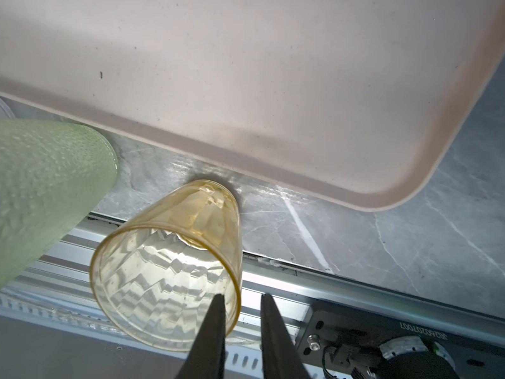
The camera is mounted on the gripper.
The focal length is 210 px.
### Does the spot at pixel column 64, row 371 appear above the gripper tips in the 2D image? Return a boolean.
False.

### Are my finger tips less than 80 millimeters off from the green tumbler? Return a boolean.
False

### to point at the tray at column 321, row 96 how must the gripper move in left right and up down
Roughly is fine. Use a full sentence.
The planar move that aligns the end effector with the tray is 50 millimeters right and 73 millimeters up.

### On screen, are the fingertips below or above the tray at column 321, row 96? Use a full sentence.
In the picture, the fingertips are below the tray at column 321, row 96.

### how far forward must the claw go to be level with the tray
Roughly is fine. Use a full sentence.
Ignoring sideways offset, the tray is ahead of the fingertips along the gripper's axis by 82 millimeters.

